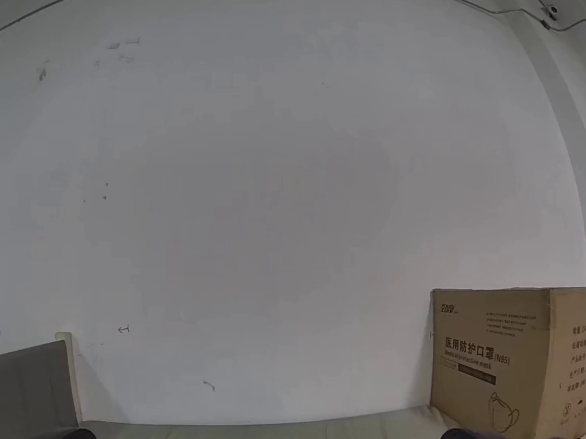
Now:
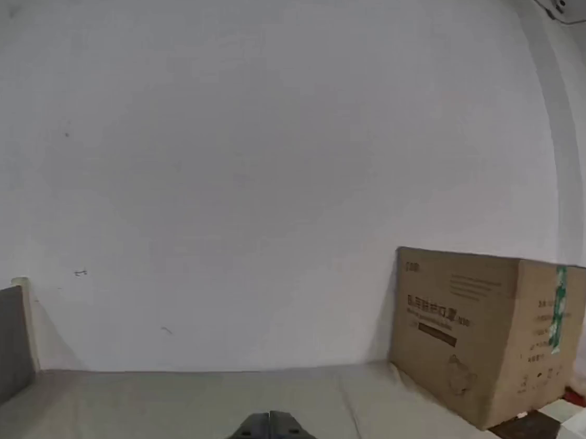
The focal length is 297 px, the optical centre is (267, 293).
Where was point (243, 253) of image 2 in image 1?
[281, 308]
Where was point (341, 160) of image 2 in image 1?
[369, 210]
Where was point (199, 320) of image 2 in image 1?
[241, 375]
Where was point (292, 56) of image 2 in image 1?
[313, 111]
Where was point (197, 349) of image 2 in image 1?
[240, 403]
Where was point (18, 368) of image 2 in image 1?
[62, 419]
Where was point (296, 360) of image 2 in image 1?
[338, 410]
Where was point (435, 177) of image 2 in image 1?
[462, 216]
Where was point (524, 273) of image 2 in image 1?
[556, 302]
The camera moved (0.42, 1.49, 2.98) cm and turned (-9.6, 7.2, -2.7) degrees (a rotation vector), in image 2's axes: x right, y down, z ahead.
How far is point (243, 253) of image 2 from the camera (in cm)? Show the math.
Same point in image 1: (281, 308)
Lens distortion: small
With the camera's turn undone = (281, 308) rotated by (9.6, -7.2, 2.7) degrees = (244, 258)
Shift in y = 258 − 253 = 5 px, too small to triangulate
Depth by eye ≈ 106.7 cm
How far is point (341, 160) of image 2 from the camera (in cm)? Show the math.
Same point in image 1: (369, 210)
Lens distortion: too large to triangulate
Depth by eye ≈ 106.5 cm
